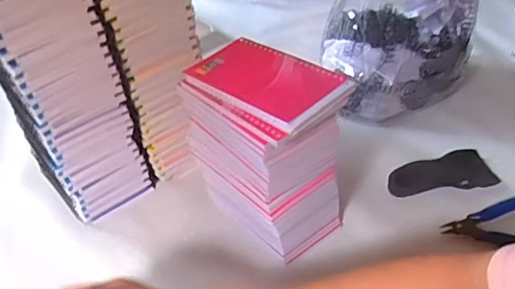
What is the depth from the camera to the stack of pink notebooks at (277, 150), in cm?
49.7
